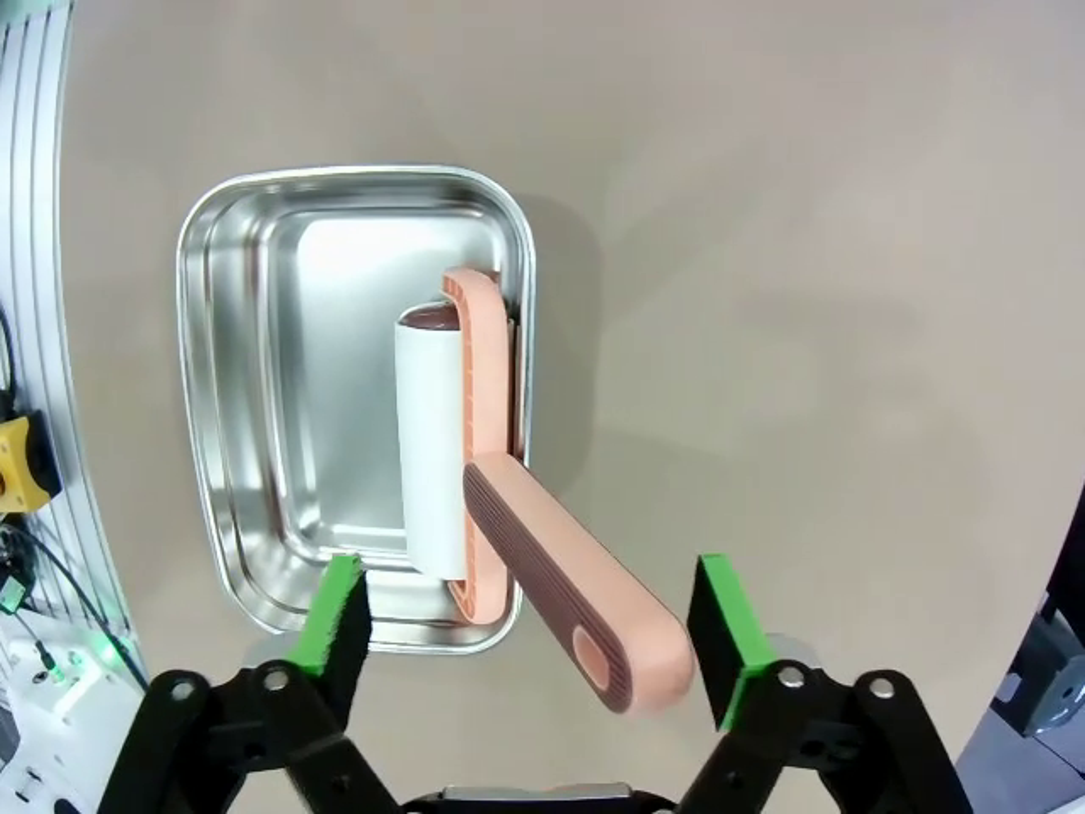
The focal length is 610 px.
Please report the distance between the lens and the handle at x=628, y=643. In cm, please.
12.5 centimetres
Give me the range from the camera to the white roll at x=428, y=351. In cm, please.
20.6 centimetres
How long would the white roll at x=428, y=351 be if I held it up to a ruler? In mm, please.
102 millimetres
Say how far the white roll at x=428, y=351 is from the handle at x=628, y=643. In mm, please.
122 millimetres
